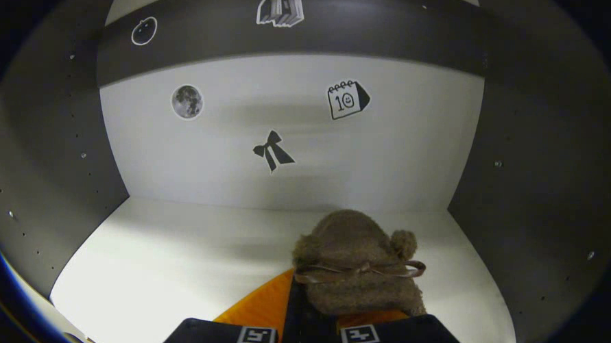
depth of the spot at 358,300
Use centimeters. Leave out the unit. 8.3
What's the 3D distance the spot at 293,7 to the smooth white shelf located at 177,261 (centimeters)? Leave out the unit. 32.0
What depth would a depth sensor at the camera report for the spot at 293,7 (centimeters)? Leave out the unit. 15.7
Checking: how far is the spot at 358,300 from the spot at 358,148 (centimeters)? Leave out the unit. 17.8
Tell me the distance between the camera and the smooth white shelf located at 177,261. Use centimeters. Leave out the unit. 18.7
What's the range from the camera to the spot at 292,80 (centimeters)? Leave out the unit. 19.8
